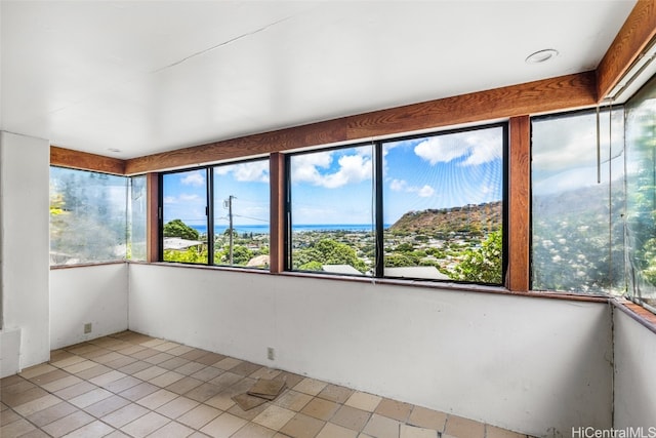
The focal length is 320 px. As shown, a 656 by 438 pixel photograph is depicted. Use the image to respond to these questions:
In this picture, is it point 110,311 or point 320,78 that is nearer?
point 320,78

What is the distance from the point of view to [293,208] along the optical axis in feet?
10.8

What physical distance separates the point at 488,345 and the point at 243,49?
2437 millimetres

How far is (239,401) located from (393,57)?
2.72 m

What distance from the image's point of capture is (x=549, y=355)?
2088 mm

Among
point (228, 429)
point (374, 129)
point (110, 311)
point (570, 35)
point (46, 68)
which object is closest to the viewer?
point (570, 35)

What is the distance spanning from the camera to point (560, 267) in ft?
7.03

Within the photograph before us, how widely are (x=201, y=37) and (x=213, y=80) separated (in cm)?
50

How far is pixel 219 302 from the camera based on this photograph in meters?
3.53

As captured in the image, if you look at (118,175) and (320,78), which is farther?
(118,175)

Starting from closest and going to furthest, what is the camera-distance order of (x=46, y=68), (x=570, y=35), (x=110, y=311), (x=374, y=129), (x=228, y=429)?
(x=570, y=35) → (x=46, y=68) → (x=228, y=429) → (x=374, y=129) → (x=110, y=311)

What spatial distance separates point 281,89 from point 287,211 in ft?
4.43

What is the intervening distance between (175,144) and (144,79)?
1701 millimetres

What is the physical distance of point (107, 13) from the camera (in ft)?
4.62

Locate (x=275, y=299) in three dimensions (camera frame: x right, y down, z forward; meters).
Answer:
(-0.52, 0.78, 3.17)

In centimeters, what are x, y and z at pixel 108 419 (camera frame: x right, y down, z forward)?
(-161, 147, 237)

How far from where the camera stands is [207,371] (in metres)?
3.11

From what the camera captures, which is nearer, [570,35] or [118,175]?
[570,35]

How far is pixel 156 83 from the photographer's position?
6.93 feet

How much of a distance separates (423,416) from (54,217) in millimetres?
4425

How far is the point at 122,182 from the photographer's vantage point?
454 centimetres

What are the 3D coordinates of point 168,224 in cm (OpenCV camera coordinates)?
(-213, 7, 431)

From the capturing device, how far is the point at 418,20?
1488 millimetres
